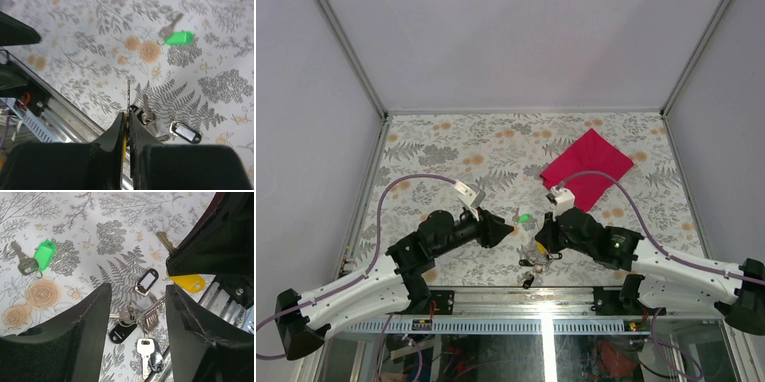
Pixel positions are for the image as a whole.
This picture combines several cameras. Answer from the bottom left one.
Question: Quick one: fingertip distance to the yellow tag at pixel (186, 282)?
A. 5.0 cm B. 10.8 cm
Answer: B

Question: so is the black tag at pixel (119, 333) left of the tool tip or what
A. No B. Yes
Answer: B

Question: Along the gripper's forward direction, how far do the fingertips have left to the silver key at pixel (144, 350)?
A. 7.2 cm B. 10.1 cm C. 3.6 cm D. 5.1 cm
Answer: C

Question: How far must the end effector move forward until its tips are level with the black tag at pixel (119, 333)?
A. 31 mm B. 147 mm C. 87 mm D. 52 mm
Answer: D

